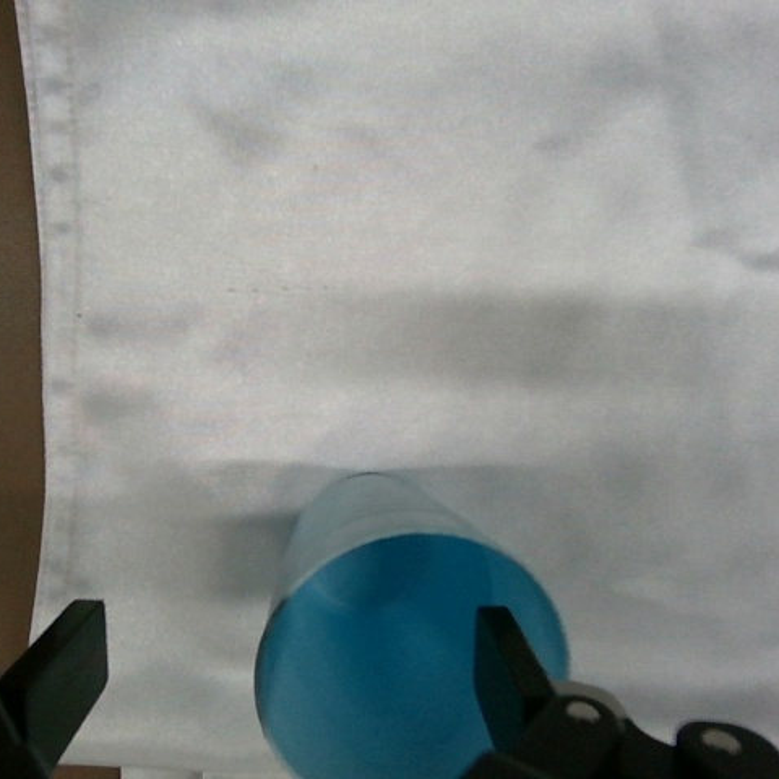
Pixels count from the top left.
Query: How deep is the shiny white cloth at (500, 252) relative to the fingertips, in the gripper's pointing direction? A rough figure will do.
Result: about 6cm
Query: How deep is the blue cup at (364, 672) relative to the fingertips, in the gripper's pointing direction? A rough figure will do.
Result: about 3cm
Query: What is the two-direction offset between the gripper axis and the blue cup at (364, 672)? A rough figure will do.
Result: 2cm right / 3cm down
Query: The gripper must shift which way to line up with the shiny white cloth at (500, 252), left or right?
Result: right
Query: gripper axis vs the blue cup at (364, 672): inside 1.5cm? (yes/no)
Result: no
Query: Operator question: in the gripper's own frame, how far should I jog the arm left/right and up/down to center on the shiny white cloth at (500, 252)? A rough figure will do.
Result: 7cm right / 11cm up
